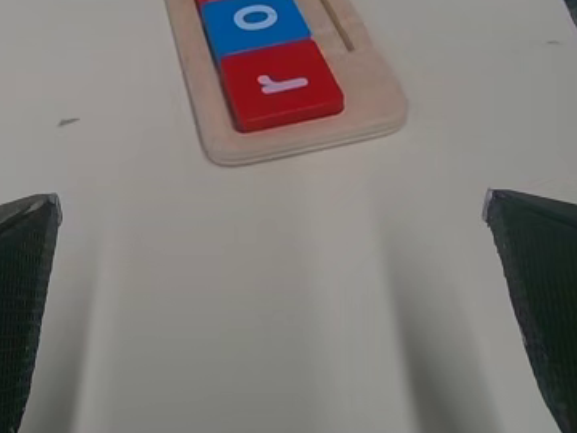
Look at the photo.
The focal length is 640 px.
the spot at pixel (335,69) or the spot at pixel (28,210) in front	spot at pixel (28,210)
depth at the spot at pixel (371,183) (cm)	18.4
the spot at pixel (492,151) / the spot at pixel (314,80) distance (cm)	5.6
nearer to lens (the spot at pixel (542,23) / the spot at pixel (228,174))	spot at pixel (228,174)
the spot at pixel (492,151) distance from lens (cm)	18.9
sensor-to-spot at pixel (314,80) distance (cm)	19.4
